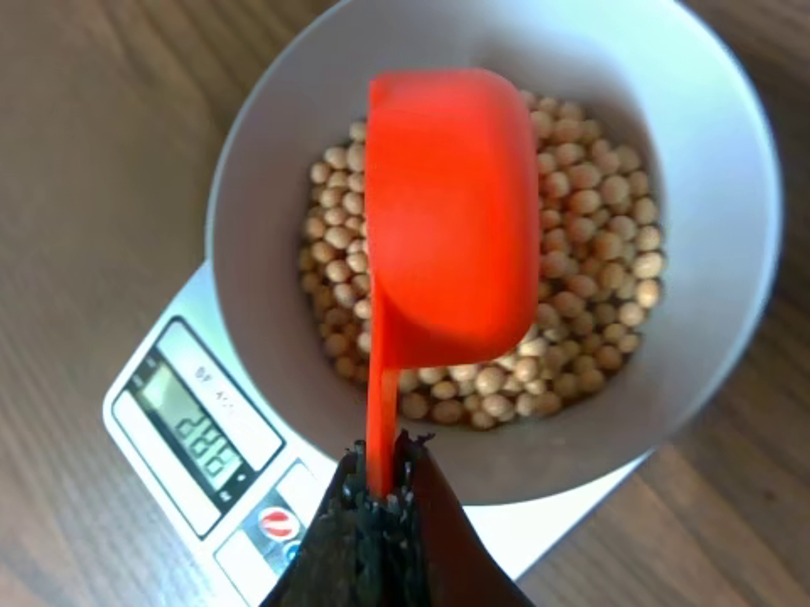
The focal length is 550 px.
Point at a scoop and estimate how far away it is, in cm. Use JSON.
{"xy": [449, 145], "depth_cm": 9.6}
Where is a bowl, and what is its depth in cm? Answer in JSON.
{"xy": [630, 58], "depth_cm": 12.2}
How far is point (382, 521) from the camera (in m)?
0.07
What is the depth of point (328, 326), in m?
0.16
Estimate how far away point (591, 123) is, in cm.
14.6
